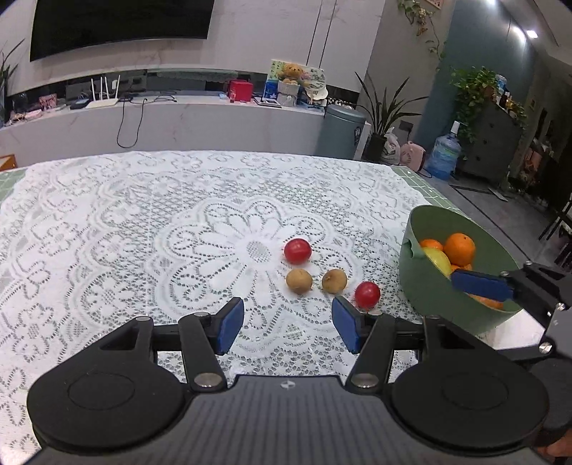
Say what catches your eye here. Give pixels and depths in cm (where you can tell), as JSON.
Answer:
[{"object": "yellow-green fruit", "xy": [439, 260]}, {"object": "desk", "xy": [434, 191], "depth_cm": 64.6}, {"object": "lace tablecloth", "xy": [143, 215]}]

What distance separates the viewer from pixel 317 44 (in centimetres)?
147.8

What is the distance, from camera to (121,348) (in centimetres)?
7.2

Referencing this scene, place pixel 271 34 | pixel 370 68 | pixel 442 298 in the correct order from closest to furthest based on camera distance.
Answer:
pixel 442 298 < pixel 271 34 < pixel 370 68

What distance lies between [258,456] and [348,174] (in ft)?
1.920

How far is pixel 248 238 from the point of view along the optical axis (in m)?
0.330

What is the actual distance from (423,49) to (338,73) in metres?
0.890

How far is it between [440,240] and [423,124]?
7.766 feet

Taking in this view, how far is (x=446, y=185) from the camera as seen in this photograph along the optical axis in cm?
207.4

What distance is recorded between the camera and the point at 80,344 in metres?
0.170

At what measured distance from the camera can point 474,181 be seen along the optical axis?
8.267 ft

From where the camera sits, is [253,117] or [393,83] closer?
[253,117]

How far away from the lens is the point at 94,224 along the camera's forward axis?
289 mm

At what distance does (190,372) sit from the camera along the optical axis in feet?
0.205

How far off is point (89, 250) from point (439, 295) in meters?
0.391

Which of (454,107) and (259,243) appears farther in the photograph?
(454,107)

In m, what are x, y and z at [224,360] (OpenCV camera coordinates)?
(-0.053, 0.101, 0.204)

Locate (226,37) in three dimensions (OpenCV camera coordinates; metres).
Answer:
(-0.376, -1.252, 1.282)
